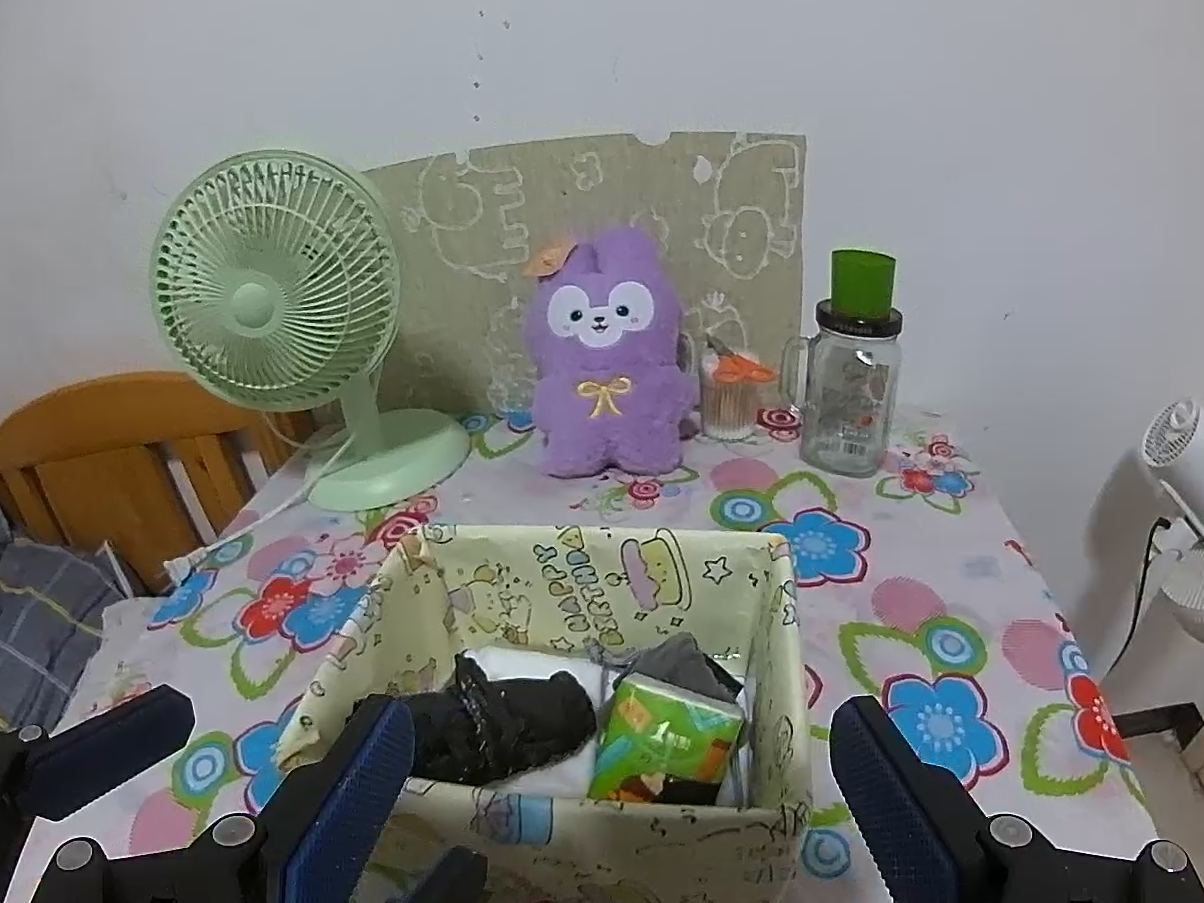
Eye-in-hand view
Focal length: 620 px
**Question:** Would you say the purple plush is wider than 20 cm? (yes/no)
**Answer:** No.

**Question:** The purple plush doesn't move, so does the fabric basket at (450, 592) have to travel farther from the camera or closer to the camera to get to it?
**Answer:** Farther.

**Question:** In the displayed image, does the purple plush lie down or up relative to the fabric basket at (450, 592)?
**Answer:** Up.

